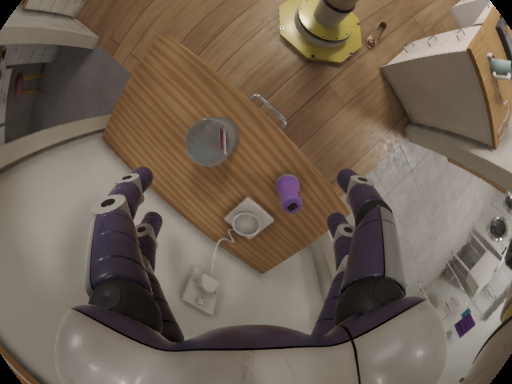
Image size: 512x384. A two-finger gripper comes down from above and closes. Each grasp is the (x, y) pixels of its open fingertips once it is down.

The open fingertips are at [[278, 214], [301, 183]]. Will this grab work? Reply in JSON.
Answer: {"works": true}

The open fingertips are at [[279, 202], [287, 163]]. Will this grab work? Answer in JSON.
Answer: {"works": false, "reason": "finger_hits_object"}

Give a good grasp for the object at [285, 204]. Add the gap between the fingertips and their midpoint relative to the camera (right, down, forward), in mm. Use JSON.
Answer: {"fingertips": [[276, 201], [304, 193]], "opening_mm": 62, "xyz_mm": [72, 11, 374]}

